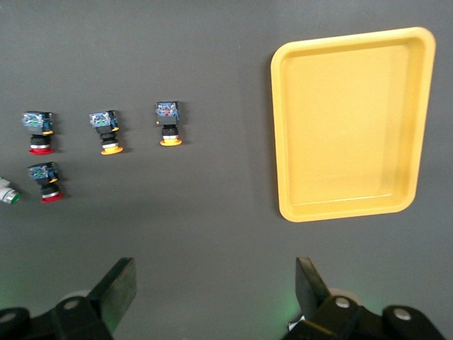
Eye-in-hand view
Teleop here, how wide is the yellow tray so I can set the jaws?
About 26.5 centimeters.

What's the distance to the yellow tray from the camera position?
About 48.6 centimeters.

